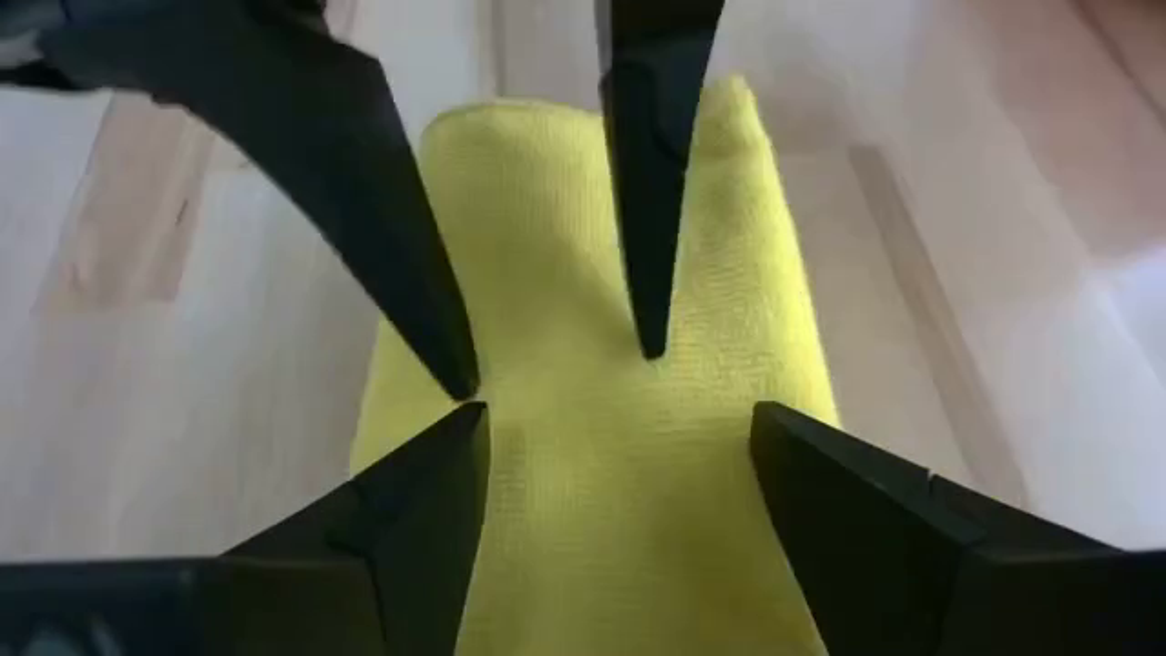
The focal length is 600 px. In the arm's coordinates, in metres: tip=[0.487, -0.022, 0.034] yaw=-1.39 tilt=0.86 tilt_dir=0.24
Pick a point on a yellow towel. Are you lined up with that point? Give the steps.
Yellow towel: at (633, 565)
Where the gripper would land, going straight down: (636, 445)
Error right in the image ~ -0.001 m
Error up in the image ~ -0.022 m
Image right, in the arm's axes = (cos(yaw), sin(yaw)) = (cos(-1.39), sin(-1.39)) = (0.180, -0.984)
Image up, in the arm's axes = (-sin(yaw), cos(yaw)) = (0.984, 0.180)
Move = error right * image right + error up * image up = -0.001 * (0.180, -0.984) + (-0.022) * (0.984, 0.180) = (-0.022, -0.003) m
Goal = tip + move = (0.487, -0.022) + (-0.022, -0.003) = (0.465, -0.025) m
Distance to move = sqrt((-0.022)**2 + (-0.003)**2) = 0.022 m
Lined up (within 0.02 m)? 0.022 >= 0.02, so no
